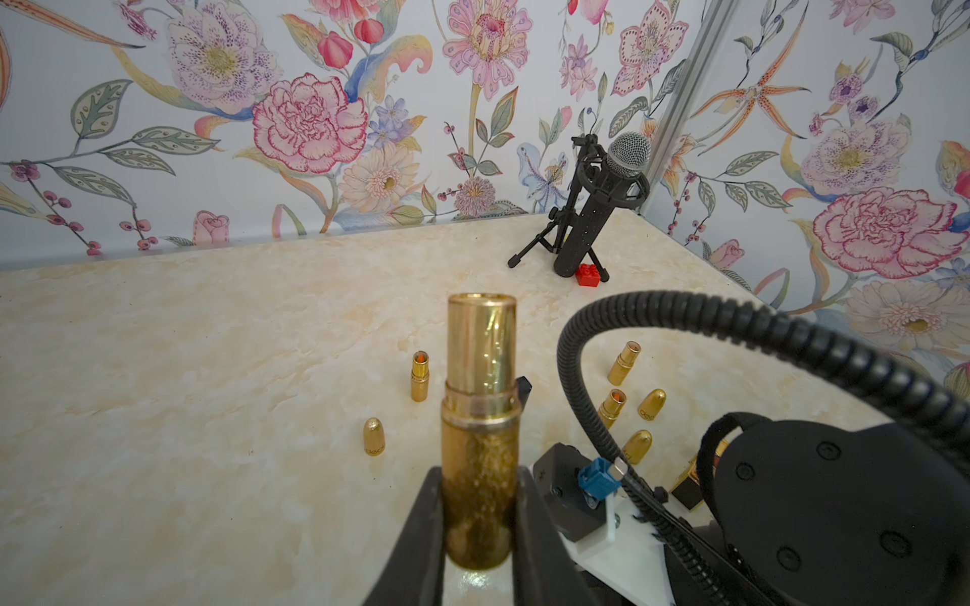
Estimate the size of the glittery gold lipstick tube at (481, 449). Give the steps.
Physical span ~ 6.1 cm
Edge pixels: (481, 294), (481, 569)
Span in pixels = 569 - 294 = 275 px
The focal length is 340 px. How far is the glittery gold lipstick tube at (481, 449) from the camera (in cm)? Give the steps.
Depth = focal length * physical span / span in pixels = 340 * 6.1 / 275 = 7.5 cm
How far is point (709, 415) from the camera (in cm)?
41.2
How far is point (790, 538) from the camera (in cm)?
10.9
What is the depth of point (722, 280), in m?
0.66
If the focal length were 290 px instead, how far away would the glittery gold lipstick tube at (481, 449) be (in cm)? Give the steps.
Depth = focal length * physical span / span in pixels = 290 * 6.1 / 275 = 6.4 cm
